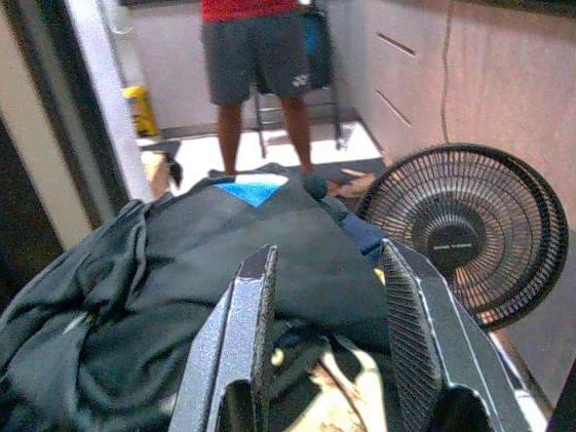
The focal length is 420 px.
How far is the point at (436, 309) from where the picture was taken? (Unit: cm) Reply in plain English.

The distance from the camera to the point at (436, 309) is 8.3 centimetres.

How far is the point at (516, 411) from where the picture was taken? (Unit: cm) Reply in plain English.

The distance from the camera to the point at (516, 411) is 6.7 centimetres.

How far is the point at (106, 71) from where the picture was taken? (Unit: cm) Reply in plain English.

The distance from the camera to the point at (106, 71) is 110.5 centimetres.

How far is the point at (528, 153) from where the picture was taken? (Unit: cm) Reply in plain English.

The distance from the camera to the point at (528, 153) is 81.9 centimetres.

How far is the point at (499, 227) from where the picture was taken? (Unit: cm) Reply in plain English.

The distance from the camera to the point at (499, 227) is 68.4 centimetres.

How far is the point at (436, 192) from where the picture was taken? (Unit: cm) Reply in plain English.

The distance from the camera to the point at (436, 192) is 68.7 centimetres.

